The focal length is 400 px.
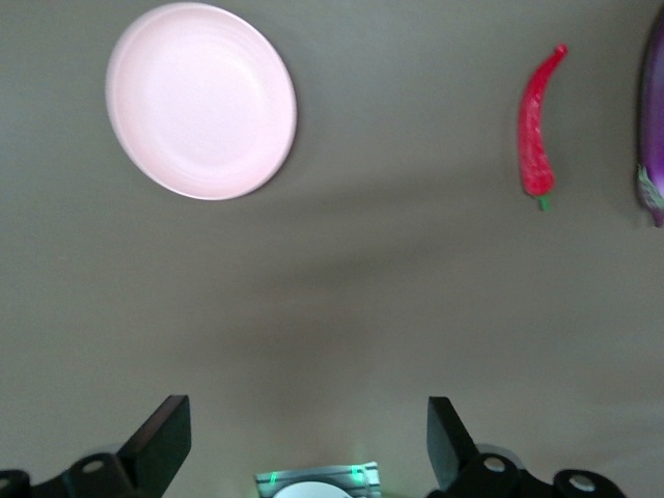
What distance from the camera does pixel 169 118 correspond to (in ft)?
1.475

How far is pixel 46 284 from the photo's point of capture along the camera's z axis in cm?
52.9

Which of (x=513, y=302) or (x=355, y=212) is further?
(x=513, y=302)

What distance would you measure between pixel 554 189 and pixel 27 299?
693 mm

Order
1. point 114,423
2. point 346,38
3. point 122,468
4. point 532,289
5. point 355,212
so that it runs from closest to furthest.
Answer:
point 122,468
point 346,38
point 355,212
point 532,289
point 114,423

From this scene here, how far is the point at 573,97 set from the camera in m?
0.442

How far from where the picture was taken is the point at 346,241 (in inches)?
19.80

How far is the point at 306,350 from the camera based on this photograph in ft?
1.822

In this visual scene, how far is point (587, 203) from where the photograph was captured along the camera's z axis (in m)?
0.484

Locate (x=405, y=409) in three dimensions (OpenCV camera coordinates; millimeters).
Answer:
(101, 225, 578)

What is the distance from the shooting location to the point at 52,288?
0.530 m

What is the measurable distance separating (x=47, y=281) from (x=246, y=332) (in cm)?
27.0

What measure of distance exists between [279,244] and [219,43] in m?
0.233

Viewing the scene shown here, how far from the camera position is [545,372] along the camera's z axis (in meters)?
0.559

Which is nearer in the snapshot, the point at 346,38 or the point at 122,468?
the point at 122,468

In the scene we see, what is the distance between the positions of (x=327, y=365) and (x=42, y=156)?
1.449 feet

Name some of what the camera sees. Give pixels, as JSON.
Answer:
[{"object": "long glossy purple eggplant", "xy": [654, 136]}]

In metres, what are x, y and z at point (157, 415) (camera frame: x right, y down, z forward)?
(-0.059, 0.053, 0.131)
